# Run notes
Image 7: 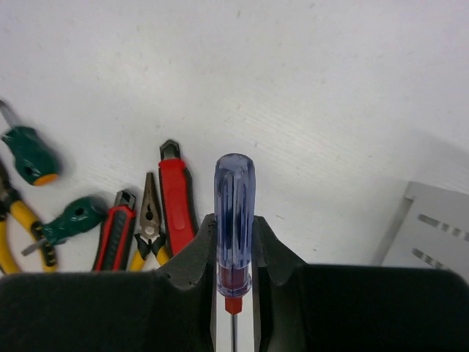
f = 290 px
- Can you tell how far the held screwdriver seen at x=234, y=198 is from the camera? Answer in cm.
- 13.1 centimetres.
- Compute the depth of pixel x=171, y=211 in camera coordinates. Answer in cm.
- 28.9 centimetres.
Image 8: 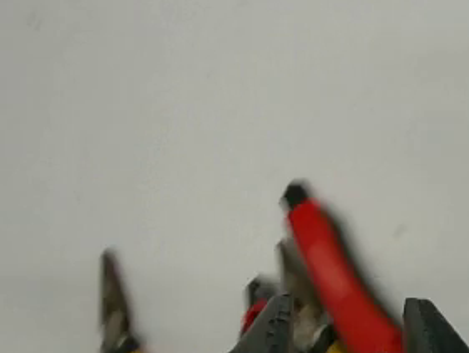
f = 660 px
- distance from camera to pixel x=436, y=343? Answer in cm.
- 10.8 centimetres.
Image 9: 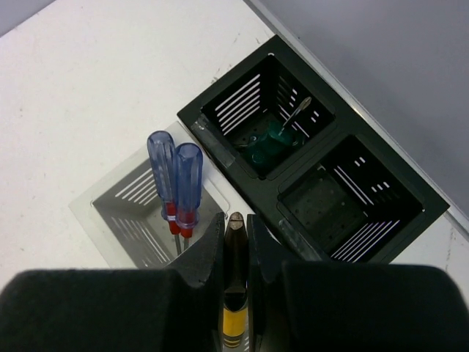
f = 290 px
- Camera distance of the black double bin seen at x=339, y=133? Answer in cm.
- 21.6 centimetres.
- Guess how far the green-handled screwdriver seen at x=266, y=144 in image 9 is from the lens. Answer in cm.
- 25.1 centimetres.
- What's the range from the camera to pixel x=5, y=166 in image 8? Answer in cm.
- 59.7 centimetres.
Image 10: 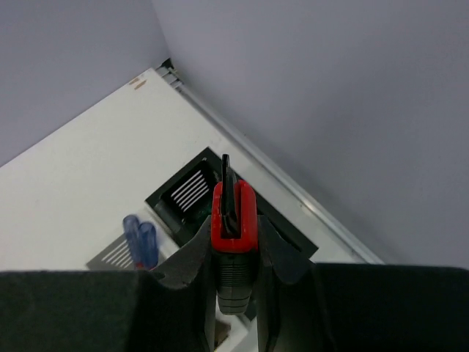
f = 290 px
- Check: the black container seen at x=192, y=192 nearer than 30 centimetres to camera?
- No.
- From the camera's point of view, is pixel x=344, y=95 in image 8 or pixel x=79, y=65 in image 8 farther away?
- Pixel x=79, y=65 in image 8.
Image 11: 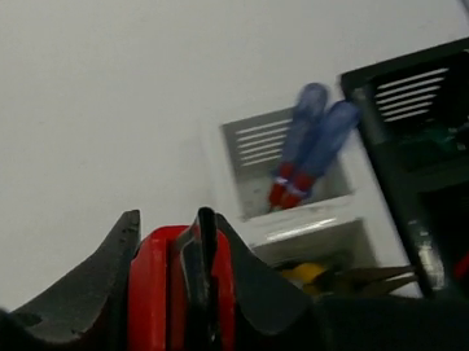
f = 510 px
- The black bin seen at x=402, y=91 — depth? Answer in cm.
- 40.2 centimetres.
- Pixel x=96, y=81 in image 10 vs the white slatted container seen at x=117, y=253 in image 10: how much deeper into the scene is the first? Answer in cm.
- 20.9 centimetres.
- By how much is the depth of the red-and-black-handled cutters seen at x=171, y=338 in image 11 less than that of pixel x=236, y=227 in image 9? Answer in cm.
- 3.2 centimetres.
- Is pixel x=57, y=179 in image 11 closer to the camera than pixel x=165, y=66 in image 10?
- Yes.
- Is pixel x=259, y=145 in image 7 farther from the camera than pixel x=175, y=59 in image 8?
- No.
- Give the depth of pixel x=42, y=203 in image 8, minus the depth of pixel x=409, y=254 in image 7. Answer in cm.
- 30.2 centimetres.
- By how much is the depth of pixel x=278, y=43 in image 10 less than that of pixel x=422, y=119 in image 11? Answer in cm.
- 12.6 centimetres.
